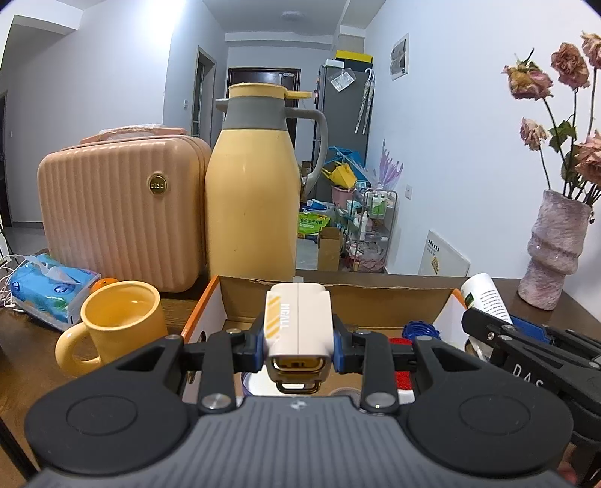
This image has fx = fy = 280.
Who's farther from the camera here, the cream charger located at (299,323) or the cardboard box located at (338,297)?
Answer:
The cardboard box
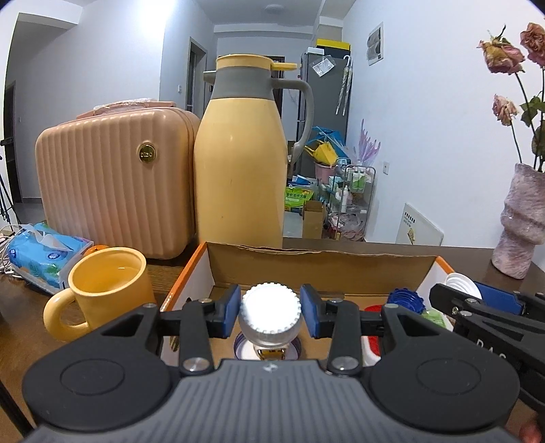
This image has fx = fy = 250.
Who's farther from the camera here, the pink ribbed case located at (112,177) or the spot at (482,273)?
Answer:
The spot at (482,273)
